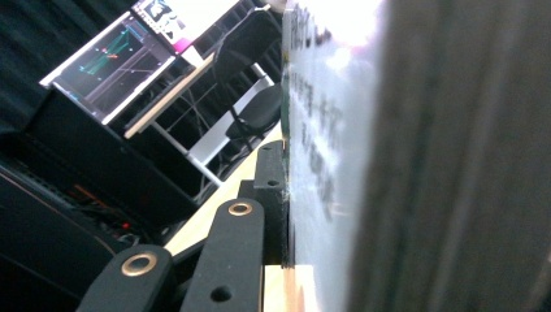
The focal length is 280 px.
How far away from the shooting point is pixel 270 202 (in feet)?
0.317

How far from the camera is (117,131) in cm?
154.2

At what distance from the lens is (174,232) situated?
1.935 metres

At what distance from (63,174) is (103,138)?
18.51 inches

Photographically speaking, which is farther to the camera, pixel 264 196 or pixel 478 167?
pixel 264 196

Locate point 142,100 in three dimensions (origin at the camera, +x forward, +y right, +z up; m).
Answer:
(1.713, -0.811, 0.340)

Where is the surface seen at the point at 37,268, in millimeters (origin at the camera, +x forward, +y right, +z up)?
(1059, -902, -423)

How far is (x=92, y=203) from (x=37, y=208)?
2.416 ft

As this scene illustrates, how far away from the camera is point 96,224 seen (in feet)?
5.685

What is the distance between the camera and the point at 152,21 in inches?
68.25

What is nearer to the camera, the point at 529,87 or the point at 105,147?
the point at 529,87

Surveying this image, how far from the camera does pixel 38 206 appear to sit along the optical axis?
1.097 m

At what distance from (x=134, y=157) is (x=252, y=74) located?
3.318 ft

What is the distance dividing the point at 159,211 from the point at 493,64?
1989 mm

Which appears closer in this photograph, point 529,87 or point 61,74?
point 529,87

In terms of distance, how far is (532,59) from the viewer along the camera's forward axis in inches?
1.43

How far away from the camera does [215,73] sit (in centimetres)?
105.7

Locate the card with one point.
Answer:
(319, 144)
